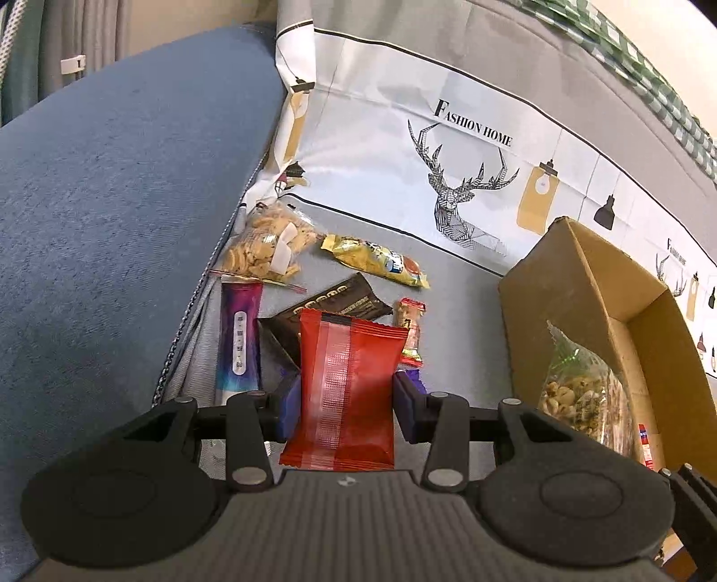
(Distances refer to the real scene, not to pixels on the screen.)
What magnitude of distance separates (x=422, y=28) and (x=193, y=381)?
20.19 inches

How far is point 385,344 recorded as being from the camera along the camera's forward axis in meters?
0.147

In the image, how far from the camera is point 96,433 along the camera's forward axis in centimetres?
10.0

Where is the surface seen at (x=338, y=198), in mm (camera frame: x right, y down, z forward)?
(-15, -125, 406)

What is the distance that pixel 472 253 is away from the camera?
1.383 feet

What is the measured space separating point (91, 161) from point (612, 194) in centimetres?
72.9

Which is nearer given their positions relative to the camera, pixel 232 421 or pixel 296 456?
pixel 232 421

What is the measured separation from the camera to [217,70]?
0.763 feet

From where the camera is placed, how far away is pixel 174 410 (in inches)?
3.24

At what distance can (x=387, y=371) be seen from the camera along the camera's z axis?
0.470 ft

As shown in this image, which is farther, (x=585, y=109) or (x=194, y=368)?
(x=585, y=109)

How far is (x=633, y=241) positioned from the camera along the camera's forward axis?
0.494 metres

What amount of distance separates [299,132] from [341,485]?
419mm

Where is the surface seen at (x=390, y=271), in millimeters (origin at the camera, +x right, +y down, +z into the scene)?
(41, -27, 334)

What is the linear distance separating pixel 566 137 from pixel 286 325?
53.3 cm

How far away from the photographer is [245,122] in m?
0.250

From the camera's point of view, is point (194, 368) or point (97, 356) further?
point (194, 368)

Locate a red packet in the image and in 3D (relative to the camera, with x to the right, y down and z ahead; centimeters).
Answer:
[347,390], at (-0.1, 3.9, 13.8)
